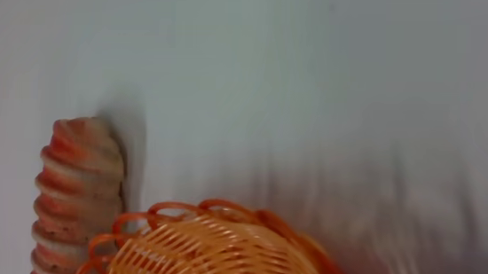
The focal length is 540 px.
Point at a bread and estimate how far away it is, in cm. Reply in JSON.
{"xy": [79, 197], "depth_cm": 31.2}
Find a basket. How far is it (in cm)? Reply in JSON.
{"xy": [206, 259], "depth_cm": 22.0}
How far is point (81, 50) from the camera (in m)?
0.380
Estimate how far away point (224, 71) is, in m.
0.272
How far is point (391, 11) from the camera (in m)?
0.206
